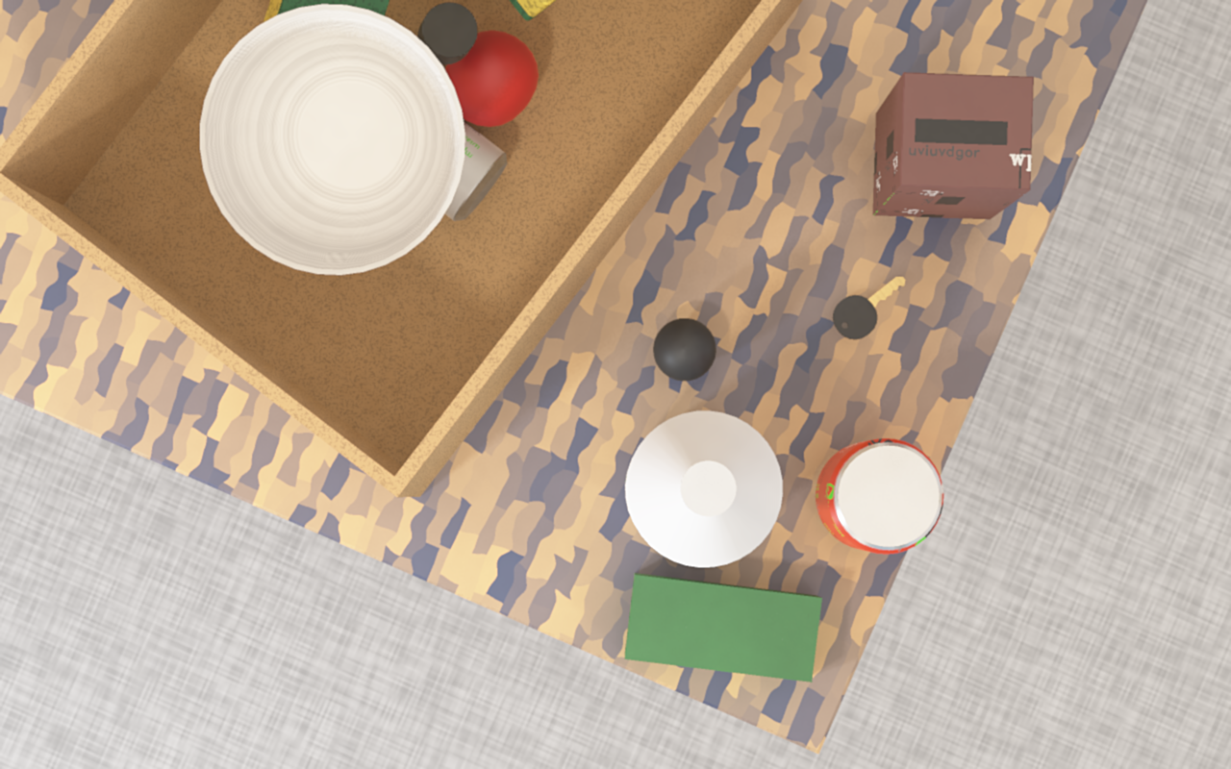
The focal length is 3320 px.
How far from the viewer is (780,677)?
6.702 ft

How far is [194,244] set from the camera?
210.0 centimetres

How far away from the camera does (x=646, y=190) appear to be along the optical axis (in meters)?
2.007

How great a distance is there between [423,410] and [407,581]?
0.679 meters

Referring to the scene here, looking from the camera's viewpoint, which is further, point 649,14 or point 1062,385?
point 1062,385

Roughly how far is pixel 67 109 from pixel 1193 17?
117.3 cm

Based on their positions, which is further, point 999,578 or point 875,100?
point 999,578

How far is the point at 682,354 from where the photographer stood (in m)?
2.061

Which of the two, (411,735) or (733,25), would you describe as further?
(411,735)

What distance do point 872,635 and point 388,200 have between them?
3.031ft

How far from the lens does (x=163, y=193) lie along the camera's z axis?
2.101 metres

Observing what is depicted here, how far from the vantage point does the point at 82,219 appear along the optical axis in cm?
210.0

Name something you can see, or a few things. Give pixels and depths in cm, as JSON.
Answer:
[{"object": "bottle", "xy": [704, 488], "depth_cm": 178.7}, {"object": "cylinder", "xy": [448, 32], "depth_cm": 202.0}]

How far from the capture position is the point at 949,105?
6.230ft

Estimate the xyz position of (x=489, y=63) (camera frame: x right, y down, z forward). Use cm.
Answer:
(-7.7, -19.7, 204.3)

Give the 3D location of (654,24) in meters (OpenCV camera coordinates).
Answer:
(0.025, -0.228, 2.104)

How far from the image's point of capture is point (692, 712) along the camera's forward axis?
9.033 feet

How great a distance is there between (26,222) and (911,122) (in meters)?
0.582
